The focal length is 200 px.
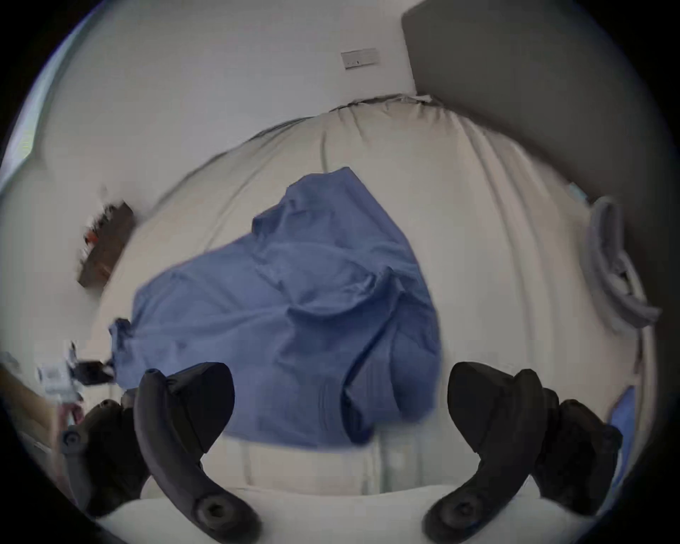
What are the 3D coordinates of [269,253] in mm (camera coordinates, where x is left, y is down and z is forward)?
(99, -27, 270)

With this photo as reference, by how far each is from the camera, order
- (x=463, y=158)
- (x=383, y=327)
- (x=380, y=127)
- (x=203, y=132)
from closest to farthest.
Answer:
1. (x=383, y=327)
2. (x=463, y=158)
3. (x=380, y=127)
4. (x=203, y=132)

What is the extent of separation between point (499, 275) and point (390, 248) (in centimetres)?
12.6

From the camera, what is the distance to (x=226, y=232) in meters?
0.354

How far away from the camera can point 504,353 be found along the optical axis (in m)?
0.127

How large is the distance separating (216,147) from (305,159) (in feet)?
3.076

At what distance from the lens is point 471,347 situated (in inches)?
5.58

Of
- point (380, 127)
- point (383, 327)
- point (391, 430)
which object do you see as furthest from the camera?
point (380, 127)

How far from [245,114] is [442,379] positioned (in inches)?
51.43

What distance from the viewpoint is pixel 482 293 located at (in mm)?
164

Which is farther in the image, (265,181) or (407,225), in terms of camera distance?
(265,181)

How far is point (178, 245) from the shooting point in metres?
0.416

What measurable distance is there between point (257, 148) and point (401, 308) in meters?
0.878

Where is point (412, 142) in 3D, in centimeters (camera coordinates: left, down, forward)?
(-16.6, -29.7, 37.8)

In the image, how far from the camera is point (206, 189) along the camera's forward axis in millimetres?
606

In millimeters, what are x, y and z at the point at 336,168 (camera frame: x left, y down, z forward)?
(7, -212, 375)

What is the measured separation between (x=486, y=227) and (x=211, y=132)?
1360 mm

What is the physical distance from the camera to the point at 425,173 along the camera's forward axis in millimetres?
295

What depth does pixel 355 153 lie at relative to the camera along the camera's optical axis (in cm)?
39.6

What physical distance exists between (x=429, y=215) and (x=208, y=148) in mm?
1327

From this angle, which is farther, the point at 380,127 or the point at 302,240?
the point at 380,127

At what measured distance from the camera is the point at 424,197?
0.260 meters

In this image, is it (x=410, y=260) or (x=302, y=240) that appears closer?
(x=410, y=260)
